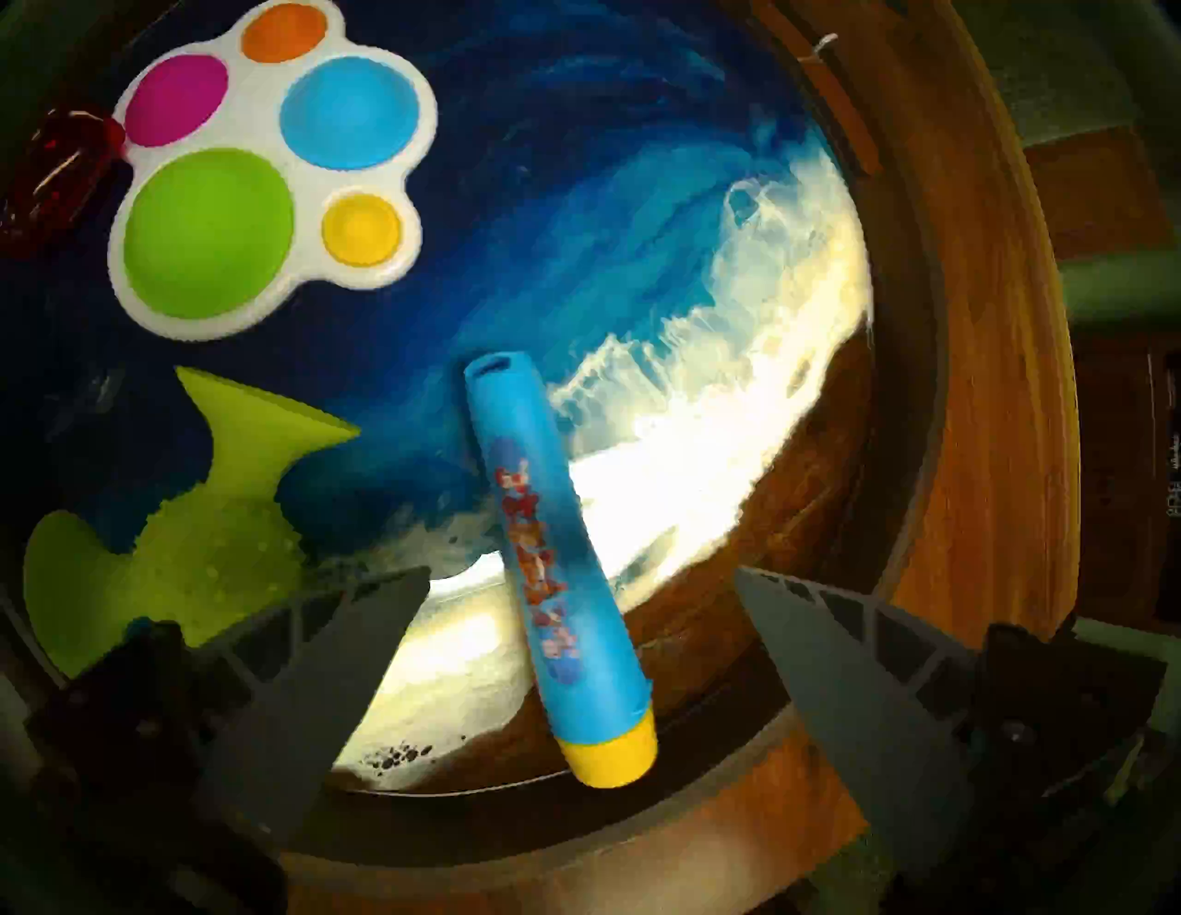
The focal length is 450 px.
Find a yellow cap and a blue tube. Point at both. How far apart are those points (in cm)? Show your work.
Yellow cap: at (612, 763), depth ≈ 14.0 cm
Blue tube: at (596, 691), depth ≈ 13.9 cm
Offset across the image ≈ 2.8 cm
Depth offset = 14.0 − 13.9 = 0.1 cm
Total distance = √(offset across the image² + depth offset²) = √(2.8² + 0.1²) = 2.8 cm
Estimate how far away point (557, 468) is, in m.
0.149
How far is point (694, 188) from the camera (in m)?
0.187
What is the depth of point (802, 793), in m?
0.242
